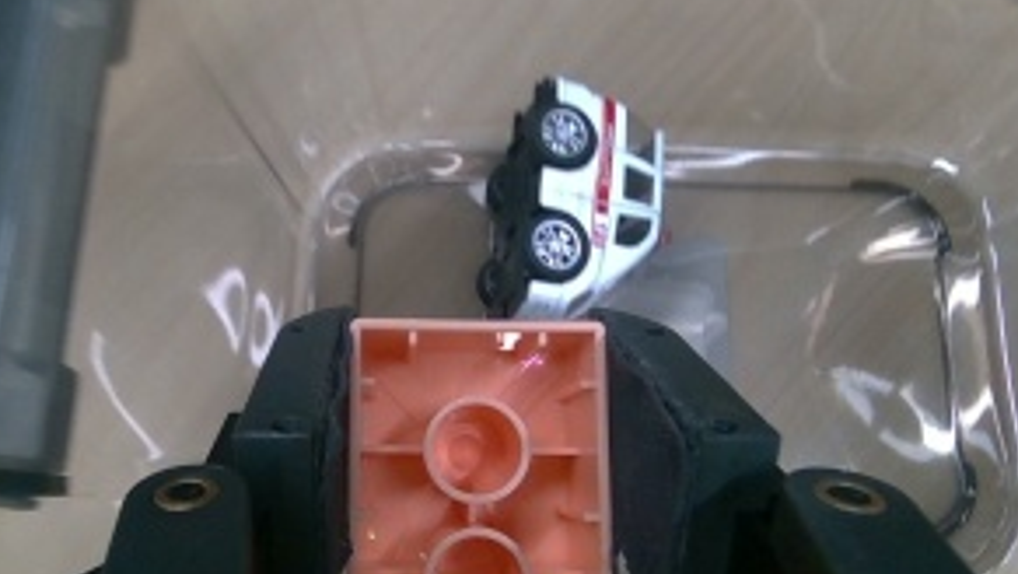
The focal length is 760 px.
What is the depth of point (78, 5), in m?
0.119
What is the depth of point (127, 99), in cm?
25.2
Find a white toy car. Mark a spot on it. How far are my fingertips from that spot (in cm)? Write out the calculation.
Where the fingertips would meet: pixel (470, 387), depth ~ 11.4 cm
White toy car: pixel (575, 204), depth ~ 18.1 cm
Forward = object depth - fingertip depth = 18.1 - 11.4 = 6.7 cm
Right of the fingertips ~ 3.1 cm
Down from the fingertips ~ -3.9 cm
Total distance = sqrt(forward**2 + right**2 + down**2) = sqrt(6.7**2 + 3.1**2 + (-3.9)**2) = 8.3 cm
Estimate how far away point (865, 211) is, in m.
0.221
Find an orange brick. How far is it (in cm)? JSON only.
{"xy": [477, 523], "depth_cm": 9.2}
